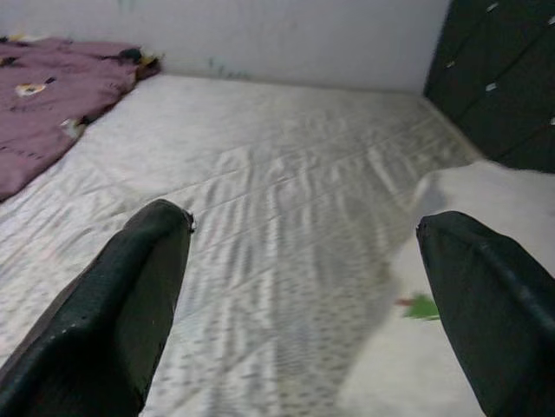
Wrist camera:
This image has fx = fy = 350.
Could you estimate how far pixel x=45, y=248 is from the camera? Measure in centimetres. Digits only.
57.5
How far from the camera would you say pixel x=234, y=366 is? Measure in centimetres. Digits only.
43.5
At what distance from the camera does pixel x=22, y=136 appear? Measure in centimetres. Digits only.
82.8
